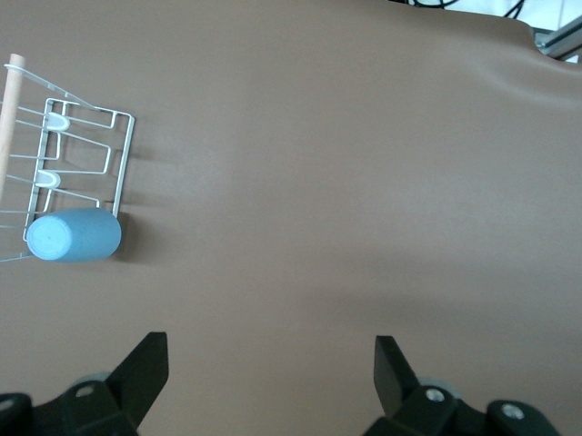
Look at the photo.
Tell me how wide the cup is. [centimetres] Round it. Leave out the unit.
7
